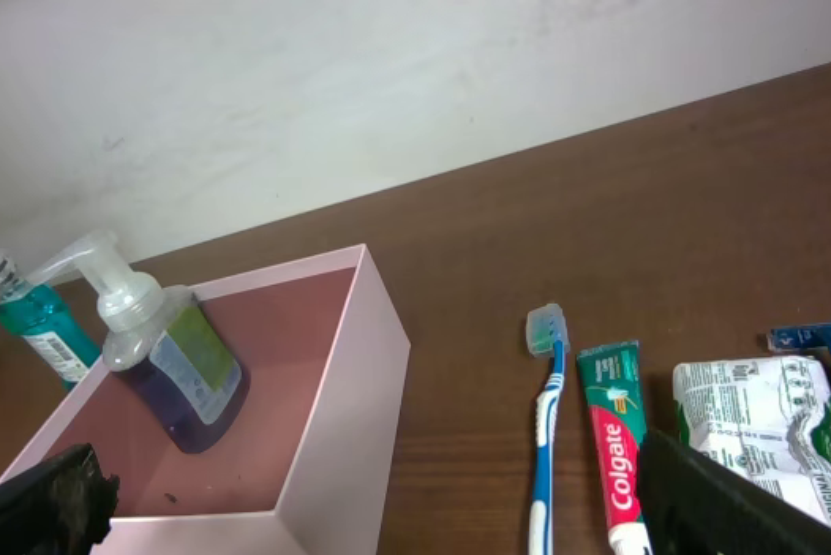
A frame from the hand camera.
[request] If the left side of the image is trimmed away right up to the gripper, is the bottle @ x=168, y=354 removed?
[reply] Yes.
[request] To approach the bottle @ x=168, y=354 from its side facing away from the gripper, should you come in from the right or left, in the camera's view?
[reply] Left.
